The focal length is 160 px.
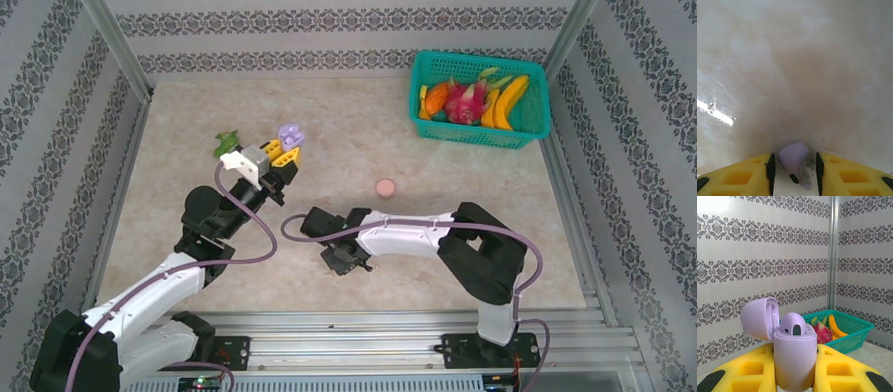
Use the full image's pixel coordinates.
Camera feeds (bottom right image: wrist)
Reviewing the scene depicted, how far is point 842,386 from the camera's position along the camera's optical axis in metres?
0.060

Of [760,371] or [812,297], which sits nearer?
[760,371]

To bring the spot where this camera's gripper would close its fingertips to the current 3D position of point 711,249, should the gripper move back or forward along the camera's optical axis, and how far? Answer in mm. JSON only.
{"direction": "forward", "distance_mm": 403}

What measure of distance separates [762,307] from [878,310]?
0.787 metres

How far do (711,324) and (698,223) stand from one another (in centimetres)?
31.4

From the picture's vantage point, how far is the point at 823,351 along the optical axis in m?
0.082

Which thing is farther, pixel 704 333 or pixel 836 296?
pixel 836 296

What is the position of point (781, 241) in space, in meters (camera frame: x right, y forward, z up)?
(-0.056, 0.662, 0.218)

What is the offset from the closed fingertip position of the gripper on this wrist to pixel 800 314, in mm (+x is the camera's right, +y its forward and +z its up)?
(27, 710, -66)

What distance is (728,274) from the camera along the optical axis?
0.542 m

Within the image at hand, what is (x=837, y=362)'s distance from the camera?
7.2 cm

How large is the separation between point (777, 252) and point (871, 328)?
1.581 ft

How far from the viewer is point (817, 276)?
0.847 metres

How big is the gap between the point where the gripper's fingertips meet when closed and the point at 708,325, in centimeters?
52.0

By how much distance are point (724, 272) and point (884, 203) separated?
2.260ft

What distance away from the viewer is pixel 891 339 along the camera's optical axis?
0.723 m

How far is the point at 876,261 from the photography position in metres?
0.720

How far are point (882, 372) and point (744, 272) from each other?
58.3 centimetres

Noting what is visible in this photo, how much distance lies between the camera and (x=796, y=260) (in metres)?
0.733

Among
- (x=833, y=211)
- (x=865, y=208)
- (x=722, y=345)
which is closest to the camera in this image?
(x=722, y=345)

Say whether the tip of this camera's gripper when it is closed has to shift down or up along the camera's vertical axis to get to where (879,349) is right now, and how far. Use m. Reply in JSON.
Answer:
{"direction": "down", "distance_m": 0.196}

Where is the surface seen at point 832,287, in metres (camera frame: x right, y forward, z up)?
(0.209, 0.899, 0.038)

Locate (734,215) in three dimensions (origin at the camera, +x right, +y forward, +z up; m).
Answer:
(-0.199, 0.527, 0.260)

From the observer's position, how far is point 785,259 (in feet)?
2.267

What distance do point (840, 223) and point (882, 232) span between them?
21.7 centimetres

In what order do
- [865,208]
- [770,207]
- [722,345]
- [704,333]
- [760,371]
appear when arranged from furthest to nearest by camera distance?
1. [865,208]
2. [770,207]
3. [722,345]
4. [704,333]
5. [760,371]
